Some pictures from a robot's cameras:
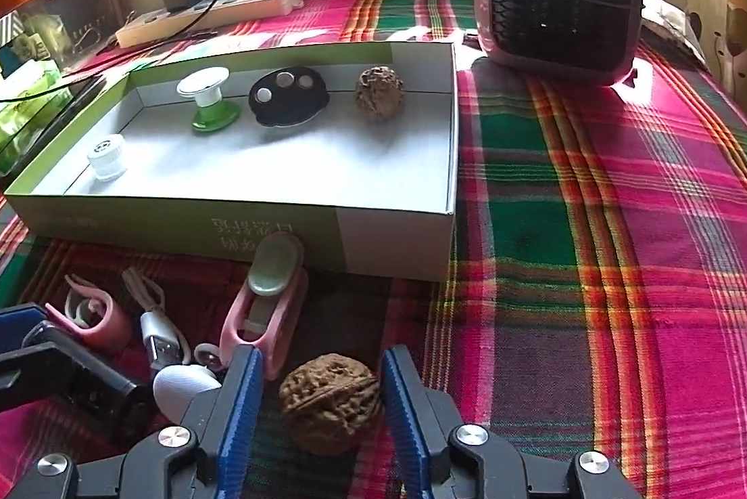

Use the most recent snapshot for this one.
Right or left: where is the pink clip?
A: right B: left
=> B
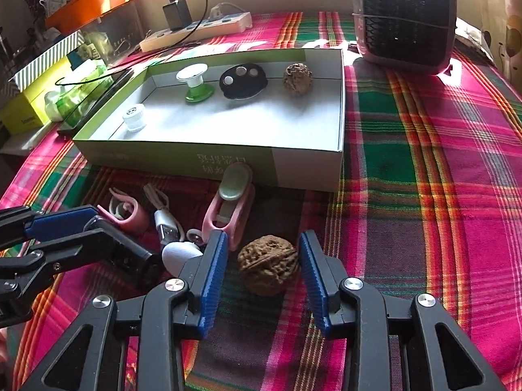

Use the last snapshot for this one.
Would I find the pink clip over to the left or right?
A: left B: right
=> A
